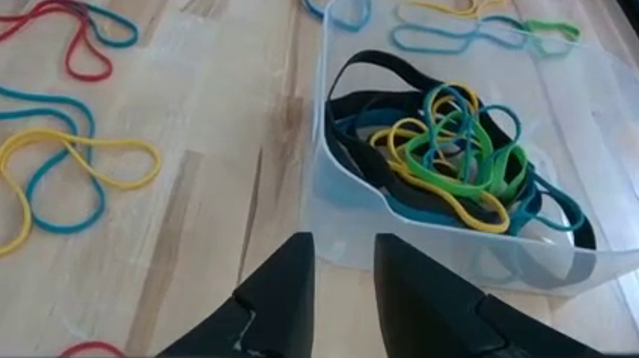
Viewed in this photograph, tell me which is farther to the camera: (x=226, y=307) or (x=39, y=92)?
(x=39, y=92)

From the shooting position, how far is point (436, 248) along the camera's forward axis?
0.24 m

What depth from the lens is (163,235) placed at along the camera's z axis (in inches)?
9.83

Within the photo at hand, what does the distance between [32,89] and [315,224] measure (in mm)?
187

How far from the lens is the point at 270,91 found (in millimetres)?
332

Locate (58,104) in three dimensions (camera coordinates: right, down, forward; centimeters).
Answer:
(-15.4, -4.4, 28.3)

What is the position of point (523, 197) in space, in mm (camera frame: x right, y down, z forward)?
(118, 11, 287)

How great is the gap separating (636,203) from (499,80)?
136 millimetres

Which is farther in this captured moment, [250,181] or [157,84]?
[157,84]

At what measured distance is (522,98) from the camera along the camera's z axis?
397mm

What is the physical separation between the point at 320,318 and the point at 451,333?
0.18 m

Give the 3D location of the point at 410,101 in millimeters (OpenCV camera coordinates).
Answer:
(58, -49, 315)

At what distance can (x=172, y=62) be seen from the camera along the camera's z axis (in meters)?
0.33

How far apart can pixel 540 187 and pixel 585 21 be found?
11.58 inches

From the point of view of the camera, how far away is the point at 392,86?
0.37 metres

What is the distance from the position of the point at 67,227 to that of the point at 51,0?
0.617ft

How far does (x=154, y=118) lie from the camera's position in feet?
0.96

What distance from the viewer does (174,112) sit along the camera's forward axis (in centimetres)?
30.1

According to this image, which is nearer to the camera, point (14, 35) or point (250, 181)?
point (250, 181)

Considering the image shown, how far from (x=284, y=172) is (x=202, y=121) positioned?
0.200 feet

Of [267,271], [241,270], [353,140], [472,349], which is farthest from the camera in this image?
[353,140]

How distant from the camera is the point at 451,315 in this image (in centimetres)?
7.1

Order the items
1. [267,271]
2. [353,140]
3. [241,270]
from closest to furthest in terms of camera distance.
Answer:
1. [267,271]
2. [241,270]
3. [353,140]
